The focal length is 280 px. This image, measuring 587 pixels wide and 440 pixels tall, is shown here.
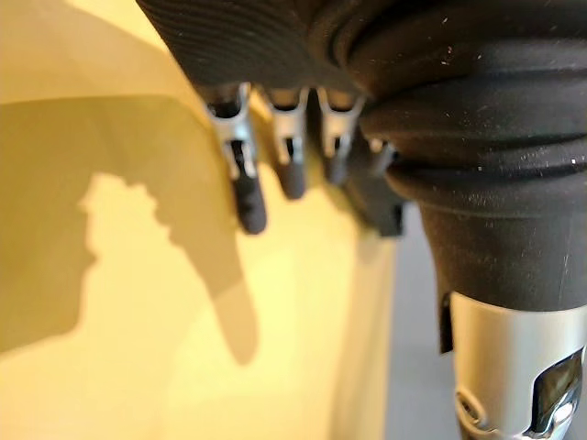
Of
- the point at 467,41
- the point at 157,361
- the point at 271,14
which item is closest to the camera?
the point at 467,41

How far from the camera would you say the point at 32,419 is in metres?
0.066

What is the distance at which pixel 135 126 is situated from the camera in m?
0.091

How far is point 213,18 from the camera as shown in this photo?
66 millimetres

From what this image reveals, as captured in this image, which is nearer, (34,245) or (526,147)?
(526,147)

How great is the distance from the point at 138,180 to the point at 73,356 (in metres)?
0.053

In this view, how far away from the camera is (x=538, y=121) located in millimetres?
41

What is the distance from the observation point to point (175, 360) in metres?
0.096

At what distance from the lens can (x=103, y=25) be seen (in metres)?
0.085

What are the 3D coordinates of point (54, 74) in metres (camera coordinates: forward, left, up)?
(0.075, 0.066, 0.041)

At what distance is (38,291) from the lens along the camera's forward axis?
0.227 ft

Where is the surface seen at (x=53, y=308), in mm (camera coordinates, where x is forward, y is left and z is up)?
(71, 63, -21)

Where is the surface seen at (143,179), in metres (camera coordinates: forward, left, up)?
(0.092, 0.052, 0.016)

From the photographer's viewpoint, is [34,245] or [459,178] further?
[34,245]

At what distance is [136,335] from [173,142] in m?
0.066

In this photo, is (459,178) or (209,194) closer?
(459,178)

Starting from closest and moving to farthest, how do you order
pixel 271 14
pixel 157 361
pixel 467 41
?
pixel 467 41 < pixel 271 14 < pixel 157 361

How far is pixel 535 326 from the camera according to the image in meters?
0.049

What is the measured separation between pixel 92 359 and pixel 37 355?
0.013 m

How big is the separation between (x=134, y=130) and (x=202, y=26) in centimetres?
4.1

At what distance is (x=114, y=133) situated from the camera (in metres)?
0.086

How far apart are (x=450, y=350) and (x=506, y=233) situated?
3.5cm

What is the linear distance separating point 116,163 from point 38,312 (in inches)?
1.76
